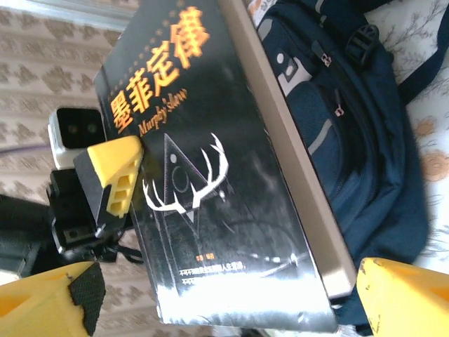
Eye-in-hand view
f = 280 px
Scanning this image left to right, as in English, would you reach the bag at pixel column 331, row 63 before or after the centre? after
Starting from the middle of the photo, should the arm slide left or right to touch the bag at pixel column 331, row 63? right
